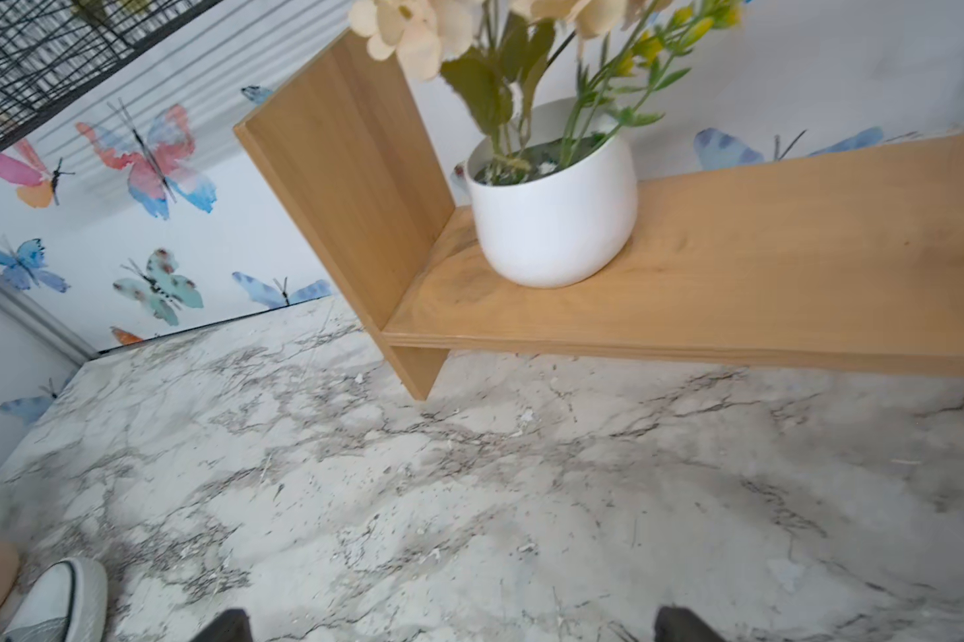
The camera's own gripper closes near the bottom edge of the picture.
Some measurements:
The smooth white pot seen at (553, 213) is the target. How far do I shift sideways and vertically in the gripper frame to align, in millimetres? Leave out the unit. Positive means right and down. 58, -59
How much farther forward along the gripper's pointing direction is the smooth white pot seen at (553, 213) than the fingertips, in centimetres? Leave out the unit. 18.9
